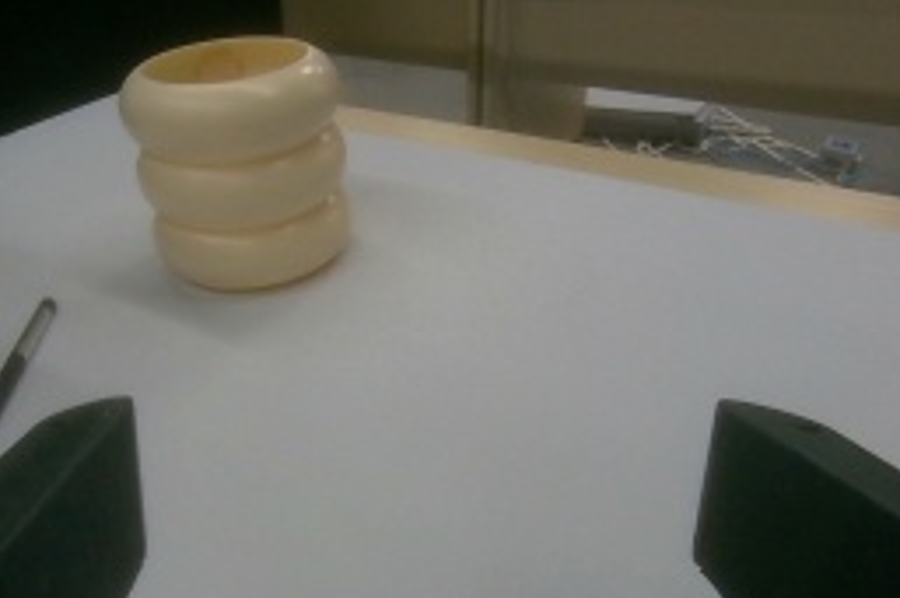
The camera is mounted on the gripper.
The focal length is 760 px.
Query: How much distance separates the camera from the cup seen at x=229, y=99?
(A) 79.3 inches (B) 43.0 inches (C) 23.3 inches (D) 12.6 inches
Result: D
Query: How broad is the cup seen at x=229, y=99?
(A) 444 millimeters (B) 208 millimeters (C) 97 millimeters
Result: C
